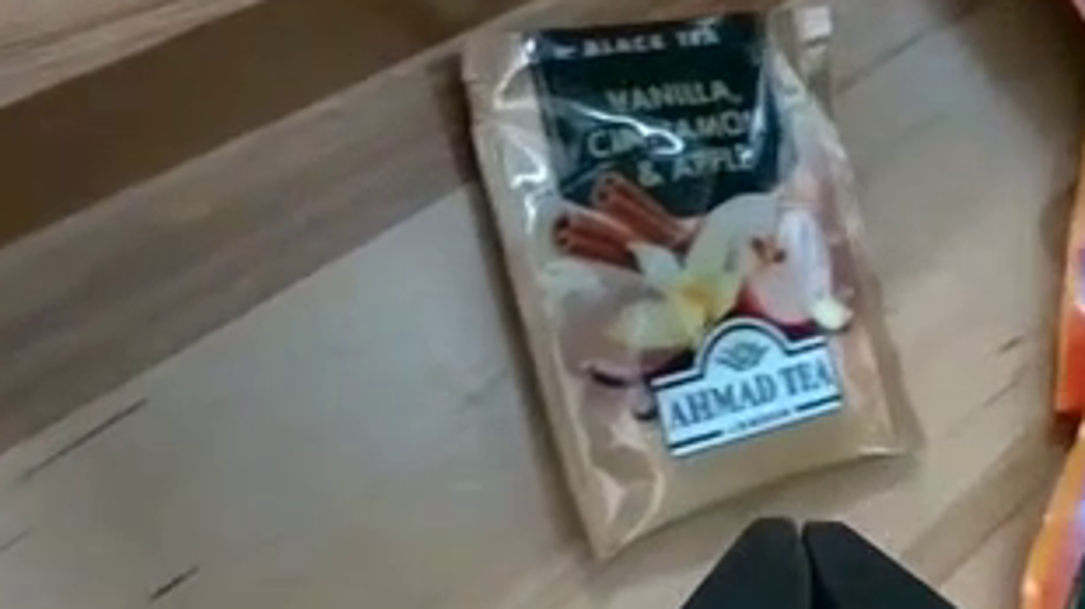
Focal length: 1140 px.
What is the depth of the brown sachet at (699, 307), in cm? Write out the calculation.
Actual span: about 7.4 cm
Opposite edges: (641, 26), (738, 492)
Apparent span = sqrt((738 - 641)^2 + (492 - 26)^2) = 476 px
Depth = focal length * actual span / apparent span = 1140 * 7.4 / 476 = 17.7 cm
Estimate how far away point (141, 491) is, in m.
0.14
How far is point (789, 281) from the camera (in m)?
0.18
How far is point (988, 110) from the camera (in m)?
0.21
